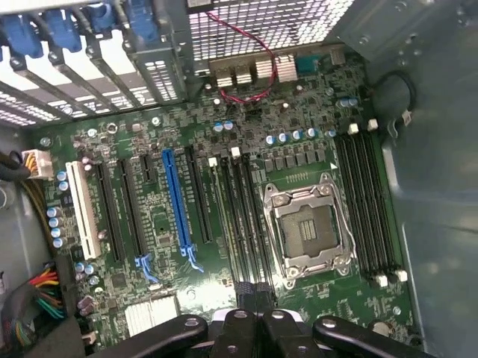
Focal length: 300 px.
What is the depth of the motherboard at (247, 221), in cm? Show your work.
Physical span ≈ 30.8 cm
Edge pixels: (71, 258), (387, 192)
Span in the image = √((387 - 71)² + (258 - 192)²) = 323 px
Depth = focal length · physical span / span in the image = 300 · 30.8 / 323 = 28.6 cm
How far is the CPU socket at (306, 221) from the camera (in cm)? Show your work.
Physical span ≈ 8.4 cm
Edge pixels: (299, 188), (319, 272)
Span in the image = √((319 - 299)² + (272 - 188)²) = 86 px
Depth = focal length · physical span / span in the image = 300 · 8.4 / 86 = 29.3 cm
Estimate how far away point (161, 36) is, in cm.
16.7
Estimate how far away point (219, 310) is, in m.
0.277
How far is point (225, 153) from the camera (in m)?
0.262
